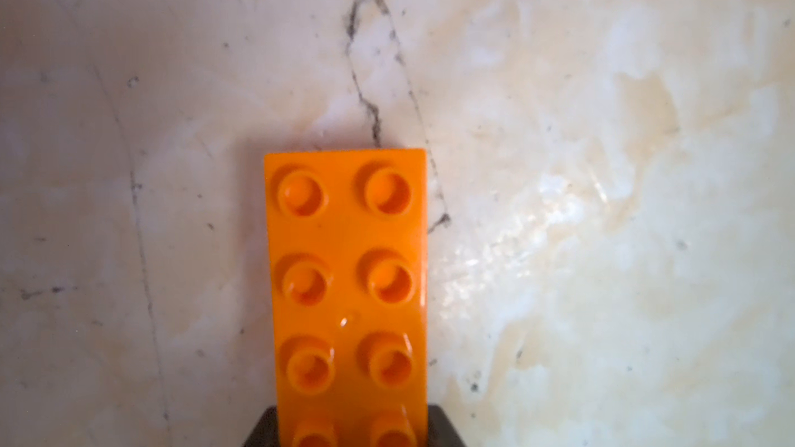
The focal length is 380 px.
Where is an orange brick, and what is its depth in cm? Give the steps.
Location: (347, 291)
Edge pixels: (273, 314), (426, 309)
Size in the image = sqrt((426 - 273)^2 + (314 - 309)^2) = 153 px
Physical size ≈ 3.2 cm
Depth = focal length * physical size / size in the image = 380 * 3.2 / 153 = 7.9 cm
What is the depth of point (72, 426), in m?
0.098
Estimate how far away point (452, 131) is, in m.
0.090
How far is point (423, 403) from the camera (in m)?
0.082
